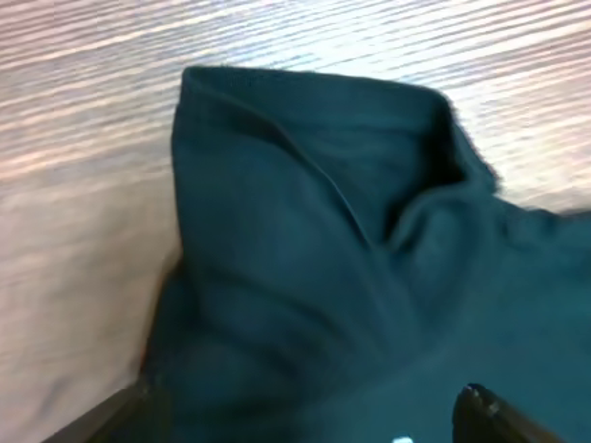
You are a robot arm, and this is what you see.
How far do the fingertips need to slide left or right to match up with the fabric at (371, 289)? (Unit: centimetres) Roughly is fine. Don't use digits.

Right three centimetres

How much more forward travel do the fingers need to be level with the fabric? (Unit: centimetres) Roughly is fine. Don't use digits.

Ten centimetres

